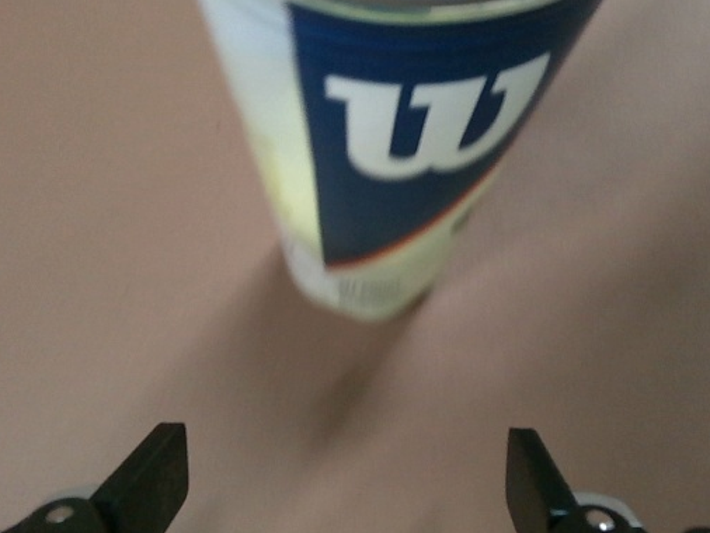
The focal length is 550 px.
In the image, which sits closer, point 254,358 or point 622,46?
point 254,358

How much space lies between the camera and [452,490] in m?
0.24

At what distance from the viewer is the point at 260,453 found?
0.784 feet

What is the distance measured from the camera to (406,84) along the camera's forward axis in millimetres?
95

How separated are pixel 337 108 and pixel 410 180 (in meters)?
0.03

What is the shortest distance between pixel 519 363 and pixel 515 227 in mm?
69

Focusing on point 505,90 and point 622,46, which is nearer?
point 505,90

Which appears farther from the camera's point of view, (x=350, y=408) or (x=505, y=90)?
(x=350, y=408)

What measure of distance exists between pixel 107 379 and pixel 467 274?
17.3cm

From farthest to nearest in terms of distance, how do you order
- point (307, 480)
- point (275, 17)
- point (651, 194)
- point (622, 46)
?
point (622, 46) → point (651, 194) → point (307, 480) → point (275, 17)

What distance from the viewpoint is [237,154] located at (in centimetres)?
28.3

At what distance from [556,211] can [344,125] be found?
198 millimetres

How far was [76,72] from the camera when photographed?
0.29 meters

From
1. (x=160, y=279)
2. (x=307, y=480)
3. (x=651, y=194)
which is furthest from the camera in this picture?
(x=651, y=194)

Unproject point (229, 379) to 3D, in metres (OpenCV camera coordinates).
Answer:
(-0.056, 0.050, 0.247)

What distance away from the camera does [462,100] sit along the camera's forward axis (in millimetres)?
101

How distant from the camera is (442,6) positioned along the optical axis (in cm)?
8.0

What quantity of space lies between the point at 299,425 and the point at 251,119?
15.2 centimetres

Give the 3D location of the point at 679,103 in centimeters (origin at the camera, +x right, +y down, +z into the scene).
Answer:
(18.5, -9.3, 29.6)

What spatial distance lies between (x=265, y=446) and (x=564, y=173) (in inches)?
7.95

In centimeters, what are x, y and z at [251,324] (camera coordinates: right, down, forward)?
(-4.8, 2.7, 25.6)

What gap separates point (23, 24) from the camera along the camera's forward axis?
303mm

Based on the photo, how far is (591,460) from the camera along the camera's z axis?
9.49 inches
